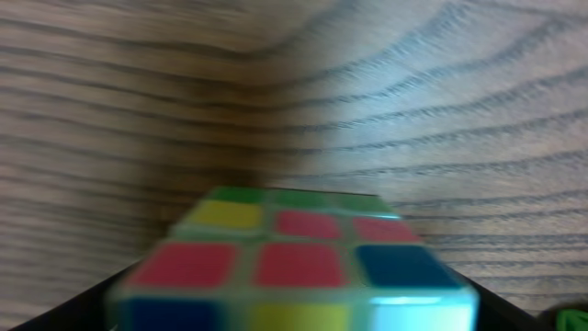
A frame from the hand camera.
[request] How do I get my jaws over to the coloured puzzle cube near column 278, row 260? Need all three directions.
[reply] 0.2 cm to the left, 3.2 cm up and 2.9 cm back, gripper frame.
